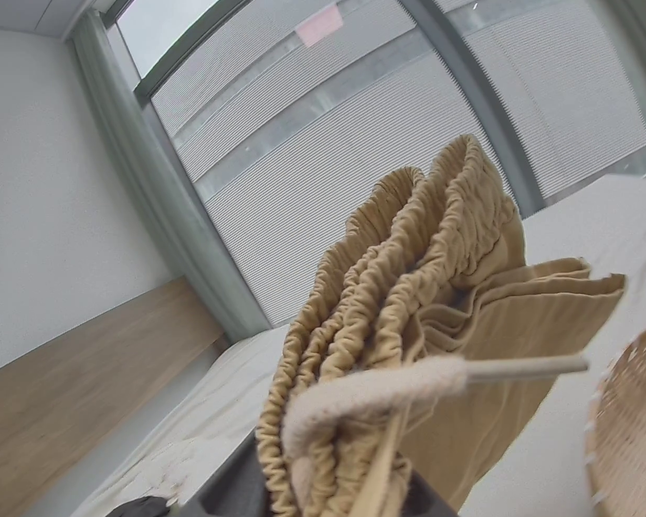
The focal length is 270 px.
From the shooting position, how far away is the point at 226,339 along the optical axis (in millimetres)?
1424

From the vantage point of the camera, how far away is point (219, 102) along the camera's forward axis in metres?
1.248

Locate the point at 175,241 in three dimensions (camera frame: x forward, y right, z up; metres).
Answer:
(1.296, -0.766, 0.096)

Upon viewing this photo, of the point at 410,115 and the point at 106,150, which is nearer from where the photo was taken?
the point at 410,115

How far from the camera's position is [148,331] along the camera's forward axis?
3.391 feet

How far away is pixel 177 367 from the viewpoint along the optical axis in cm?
106.2

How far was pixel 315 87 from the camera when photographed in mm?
1123

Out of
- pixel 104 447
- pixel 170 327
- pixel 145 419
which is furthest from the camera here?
pixel 170 327

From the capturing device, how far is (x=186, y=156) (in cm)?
138.9

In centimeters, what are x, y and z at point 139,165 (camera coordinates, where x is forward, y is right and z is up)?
(122.5, -96.5, 50.3)

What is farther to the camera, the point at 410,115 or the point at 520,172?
the point at 410,115

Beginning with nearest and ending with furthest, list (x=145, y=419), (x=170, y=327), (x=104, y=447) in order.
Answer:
(x=104, y=447) → (x=145, y=419) → (x=170, y=327)

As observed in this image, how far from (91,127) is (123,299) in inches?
42.62

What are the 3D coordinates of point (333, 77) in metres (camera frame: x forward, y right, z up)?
(1.093, 0.051, 0.811)

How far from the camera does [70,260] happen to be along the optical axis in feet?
2.952

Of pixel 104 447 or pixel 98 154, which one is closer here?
pixel 104 447

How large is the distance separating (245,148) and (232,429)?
1.213 meters

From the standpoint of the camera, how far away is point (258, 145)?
1.263 metres

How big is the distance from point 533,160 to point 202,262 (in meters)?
1.549

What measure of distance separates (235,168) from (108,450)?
4.449 ft

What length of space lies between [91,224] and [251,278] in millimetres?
875

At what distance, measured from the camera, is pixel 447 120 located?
40.56 inches

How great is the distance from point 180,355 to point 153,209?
767 millimetres
